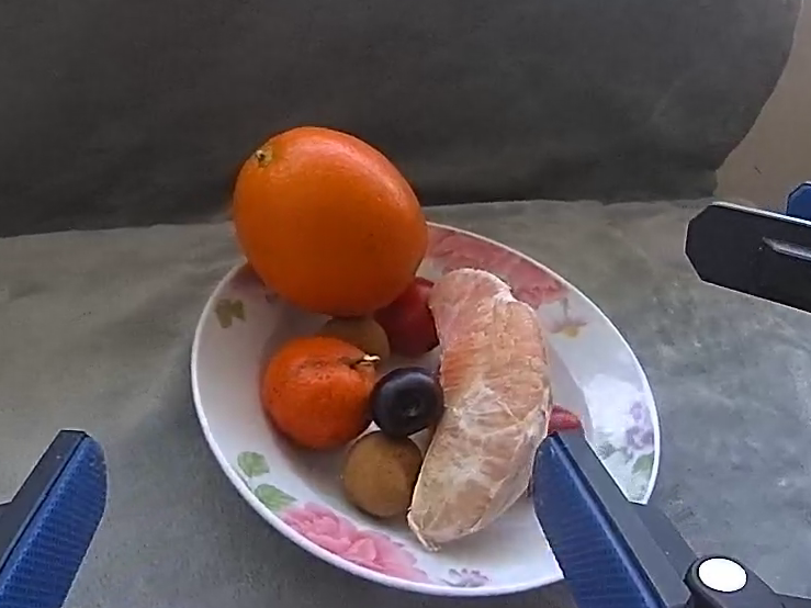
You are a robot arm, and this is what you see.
Question: Would the claim 'the peeled pomelo wedge sits to the left of the orange at pixel [329, 225] from the camera's view' be accurate?
Answer: no

Question: Suppose the picture is mirrored top-to-bottom. Is the peeled pomelo wedge then to the left or right of the orange at pixel [329, 225]?
Answer: right

